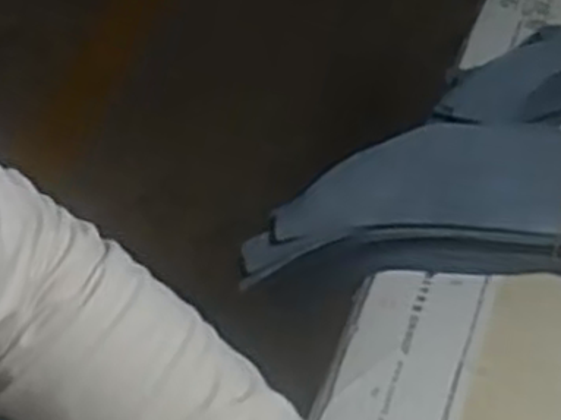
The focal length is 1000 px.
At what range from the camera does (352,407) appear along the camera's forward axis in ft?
1.683

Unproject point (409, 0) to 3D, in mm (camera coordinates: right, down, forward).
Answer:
(273, -443, 2087)

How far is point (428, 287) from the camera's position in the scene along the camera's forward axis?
55.9cm

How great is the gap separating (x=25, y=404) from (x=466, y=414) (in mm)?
223

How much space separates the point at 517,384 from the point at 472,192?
100 mm

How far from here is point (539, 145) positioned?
527mm

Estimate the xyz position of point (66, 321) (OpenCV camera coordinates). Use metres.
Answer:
(-0.081, 0.041, 0.386)

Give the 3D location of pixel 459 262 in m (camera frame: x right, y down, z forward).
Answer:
(0.098, 0.028, 0.552)

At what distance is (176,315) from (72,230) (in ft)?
0.178

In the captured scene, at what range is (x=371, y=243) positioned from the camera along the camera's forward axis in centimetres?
53.9

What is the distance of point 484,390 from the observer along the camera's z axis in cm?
52.0

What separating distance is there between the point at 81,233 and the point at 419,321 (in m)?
0.210

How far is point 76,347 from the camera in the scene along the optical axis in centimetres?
38.2

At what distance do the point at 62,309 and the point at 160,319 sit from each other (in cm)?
3.8

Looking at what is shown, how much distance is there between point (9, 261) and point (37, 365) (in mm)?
50

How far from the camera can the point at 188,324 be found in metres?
0.407

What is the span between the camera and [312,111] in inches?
92.84

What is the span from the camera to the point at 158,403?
380mm
